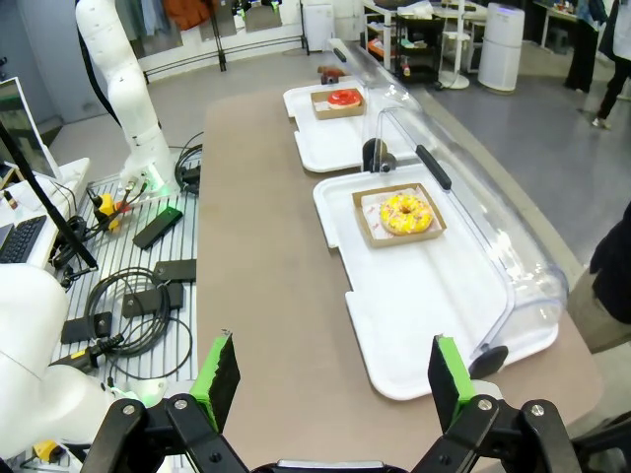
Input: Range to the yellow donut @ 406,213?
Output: 63.5 centimetres
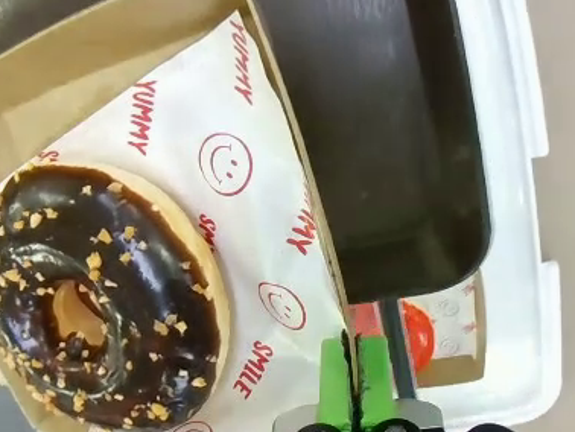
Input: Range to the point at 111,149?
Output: 15.9 centimetres
